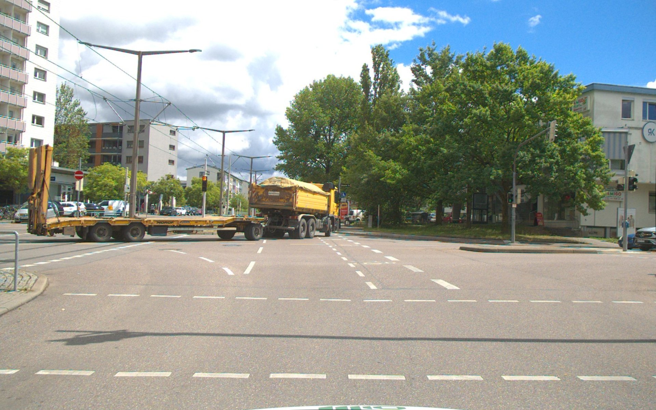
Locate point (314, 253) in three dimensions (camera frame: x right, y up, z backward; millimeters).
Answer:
(-622, -1654, -18556)

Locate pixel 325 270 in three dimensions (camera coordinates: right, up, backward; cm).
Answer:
(-21, -160, -1361)

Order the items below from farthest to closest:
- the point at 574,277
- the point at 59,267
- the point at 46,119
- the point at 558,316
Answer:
the point at 46,119
the point at 59,267
the point at 574,277
the point at 558,316

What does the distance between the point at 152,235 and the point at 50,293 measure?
1416 centimetres

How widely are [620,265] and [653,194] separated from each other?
128ft

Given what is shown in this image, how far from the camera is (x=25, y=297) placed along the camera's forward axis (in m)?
8.43

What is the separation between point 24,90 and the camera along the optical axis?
218ft

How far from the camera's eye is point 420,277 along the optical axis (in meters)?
12.3

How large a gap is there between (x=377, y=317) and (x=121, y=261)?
9.35 m

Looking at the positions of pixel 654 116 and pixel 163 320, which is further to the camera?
pixel 654 116

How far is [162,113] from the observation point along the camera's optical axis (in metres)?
30.8

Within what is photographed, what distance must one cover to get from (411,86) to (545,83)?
19.5 m

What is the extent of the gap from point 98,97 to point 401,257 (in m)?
19.2

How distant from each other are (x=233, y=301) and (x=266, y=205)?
19.7 metres

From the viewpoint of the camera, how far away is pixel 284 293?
32.1ft

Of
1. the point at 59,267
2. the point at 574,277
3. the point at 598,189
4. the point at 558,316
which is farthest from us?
the point at 598,189

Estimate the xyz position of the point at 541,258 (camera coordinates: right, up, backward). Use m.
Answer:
(6.53, -1.71, -17.33)

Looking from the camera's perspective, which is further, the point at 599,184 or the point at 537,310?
the point at 599,184

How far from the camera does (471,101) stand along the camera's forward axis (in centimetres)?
3911

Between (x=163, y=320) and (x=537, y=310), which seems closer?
(x=163, y=320)

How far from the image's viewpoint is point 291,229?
28.3m

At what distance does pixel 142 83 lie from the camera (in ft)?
101

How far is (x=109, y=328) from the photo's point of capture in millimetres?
6677
